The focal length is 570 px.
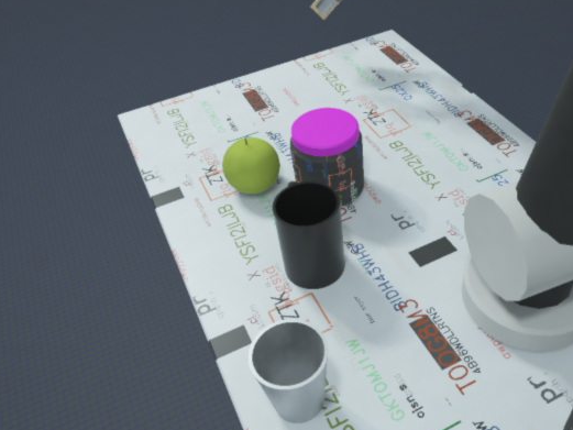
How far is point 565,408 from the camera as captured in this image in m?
0.504

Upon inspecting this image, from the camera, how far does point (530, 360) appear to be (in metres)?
0.543

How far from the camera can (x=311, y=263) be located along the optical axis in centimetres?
61.0

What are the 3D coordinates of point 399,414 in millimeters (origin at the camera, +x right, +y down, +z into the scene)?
(105, 185, 524)

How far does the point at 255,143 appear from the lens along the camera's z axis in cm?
73.4

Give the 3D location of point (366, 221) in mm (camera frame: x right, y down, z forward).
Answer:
(100, 8, 706)

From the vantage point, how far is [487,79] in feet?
6.934

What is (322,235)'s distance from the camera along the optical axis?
1.918 feet

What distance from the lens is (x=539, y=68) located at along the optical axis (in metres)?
2.126

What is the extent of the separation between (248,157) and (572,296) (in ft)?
1.328

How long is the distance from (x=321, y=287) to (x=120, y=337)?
0.995 meters

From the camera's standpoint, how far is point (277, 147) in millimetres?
833

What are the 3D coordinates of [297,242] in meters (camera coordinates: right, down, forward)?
(0.012, 0.028, 0.590)

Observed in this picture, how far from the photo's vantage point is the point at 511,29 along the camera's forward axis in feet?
7.741
